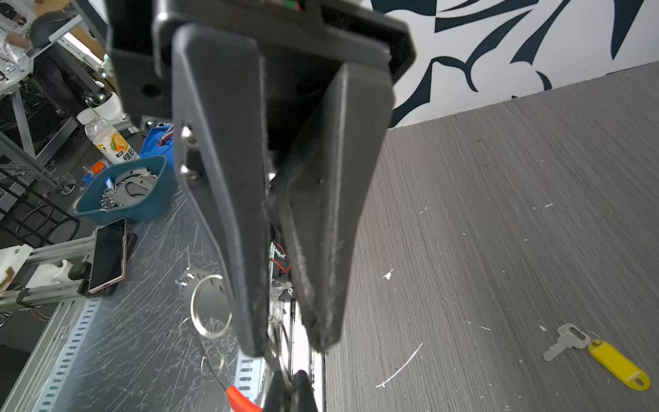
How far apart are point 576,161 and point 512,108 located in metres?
0.153

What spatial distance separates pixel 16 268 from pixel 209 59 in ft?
2.995

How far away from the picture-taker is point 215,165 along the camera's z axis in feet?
0.221

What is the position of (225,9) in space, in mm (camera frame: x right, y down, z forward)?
(-26, -46, 69)

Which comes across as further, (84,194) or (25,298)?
(84,194)

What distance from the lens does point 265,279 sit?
0.244 ft

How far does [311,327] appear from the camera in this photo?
0.272ft

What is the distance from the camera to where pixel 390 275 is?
0.430 m

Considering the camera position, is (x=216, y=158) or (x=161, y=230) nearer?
(x=216, y=158)

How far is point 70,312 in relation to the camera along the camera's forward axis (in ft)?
1.621

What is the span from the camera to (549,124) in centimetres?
55.2

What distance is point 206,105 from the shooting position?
0.215 feet

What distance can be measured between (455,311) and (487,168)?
249mm

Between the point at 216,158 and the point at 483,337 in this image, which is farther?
the point at 483,337

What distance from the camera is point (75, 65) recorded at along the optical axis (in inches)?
34.46

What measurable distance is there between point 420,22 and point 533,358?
53.3 cm

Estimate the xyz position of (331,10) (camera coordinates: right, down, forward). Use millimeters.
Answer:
(0, -56, 91)

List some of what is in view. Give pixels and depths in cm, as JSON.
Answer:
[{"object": "key", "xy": [564, 339], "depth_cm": 34.5}]
